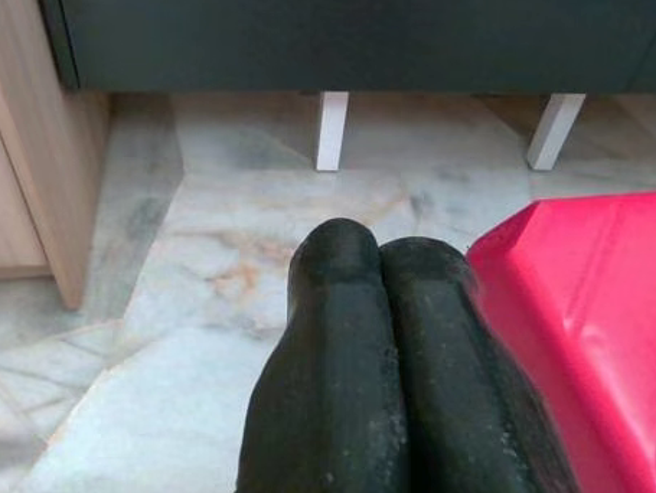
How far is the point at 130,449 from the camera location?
2.151ft

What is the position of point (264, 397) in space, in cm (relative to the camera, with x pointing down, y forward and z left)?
(1.8, 7.2, 0.8)

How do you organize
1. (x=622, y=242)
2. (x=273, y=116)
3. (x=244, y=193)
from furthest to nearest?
(x=273, y=116) > (x=244, y=193) > (x=622, y=242)

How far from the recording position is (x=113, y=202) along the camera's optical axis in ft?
2.930

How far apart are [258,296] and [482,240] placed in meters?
0.516

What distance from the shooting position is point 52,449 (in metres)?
0.646

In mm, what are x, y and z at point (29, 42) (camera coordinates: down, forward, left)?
(-207, 590, 303)

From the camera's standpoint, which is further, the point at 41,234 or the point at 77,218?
the point at 77,218

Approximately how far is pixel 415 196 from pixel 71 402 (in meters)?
0.592

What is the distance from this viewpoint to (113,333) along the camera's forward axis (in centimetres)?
74.7

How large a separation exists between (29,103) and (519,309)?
52.2 centimetres

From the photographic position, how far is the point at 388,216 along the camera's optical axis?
94.0 cm

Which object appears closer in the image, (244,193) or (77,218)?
(77,218)

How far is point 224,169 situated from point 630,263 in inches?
30.10

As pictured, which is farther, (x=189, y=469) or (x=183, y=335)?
(x=183, y=335)

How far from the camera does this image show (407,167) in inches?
40.42

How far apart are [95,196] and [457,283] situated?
34.23 inches

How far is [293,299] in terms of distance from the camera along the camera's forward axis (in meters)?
0.088

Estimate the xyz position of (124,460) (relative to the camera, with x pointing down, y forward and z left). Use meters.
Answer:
(0.232, 0.647, 0.220)

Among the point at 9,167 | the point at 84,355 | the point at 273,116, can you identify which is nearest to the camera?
the point at 9,167

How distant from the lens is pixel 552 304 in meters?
0.268

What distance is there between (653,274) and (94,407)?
606 millimetres

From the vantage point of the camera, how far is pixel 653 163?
1123 millimetres
